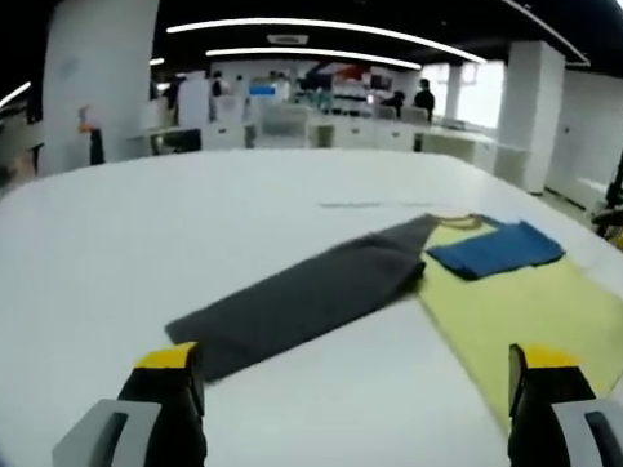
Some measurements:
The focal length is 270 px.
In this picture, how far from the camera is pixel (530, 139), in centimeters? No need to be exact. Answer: 301 cm
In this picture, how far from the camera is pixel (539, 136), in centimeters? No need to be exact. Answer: 295 cm
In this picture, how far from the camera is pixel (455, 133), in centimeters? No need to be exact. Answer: 292 cm
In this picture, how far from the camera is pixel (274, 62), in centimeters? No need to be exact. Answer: 574 cm
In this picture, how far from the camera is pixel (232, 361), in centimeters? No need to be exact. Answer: 21 cm
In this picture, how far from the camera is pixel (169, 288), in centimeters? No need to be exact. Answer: 30 cm
